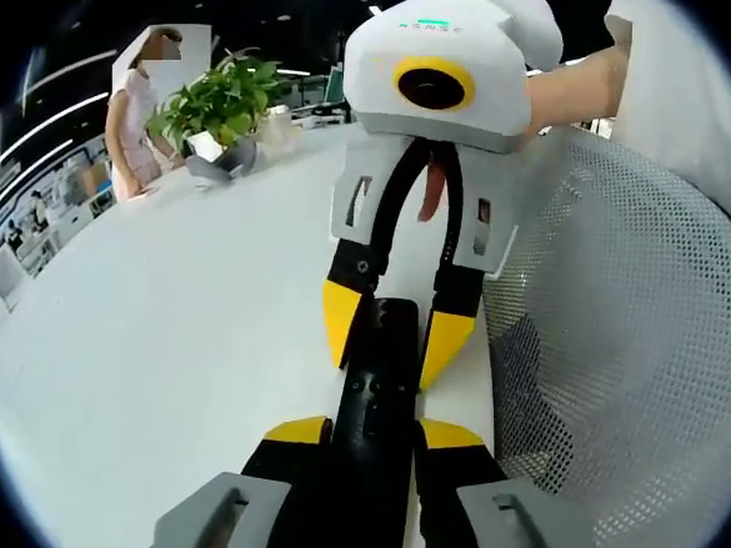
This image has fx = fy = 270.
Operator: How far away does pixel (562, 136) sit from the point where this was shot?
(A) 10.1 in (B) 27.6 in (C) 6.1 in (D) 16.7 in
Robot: (C)
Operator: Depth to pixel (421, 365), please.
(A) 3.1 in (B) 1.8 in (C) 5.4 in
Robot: (C)
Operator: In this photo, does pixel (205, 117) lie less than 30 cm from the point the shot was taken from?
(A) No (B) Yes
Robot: (A)
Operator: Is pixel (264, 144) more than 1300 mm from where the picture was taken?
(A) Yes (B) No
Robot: (B)
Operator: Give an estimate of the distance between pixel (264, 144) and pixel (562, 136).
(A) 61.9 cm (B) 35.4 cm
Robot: (A)
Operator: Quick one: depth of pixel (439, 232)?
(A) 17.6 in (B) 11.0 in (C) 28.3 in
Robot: (B)
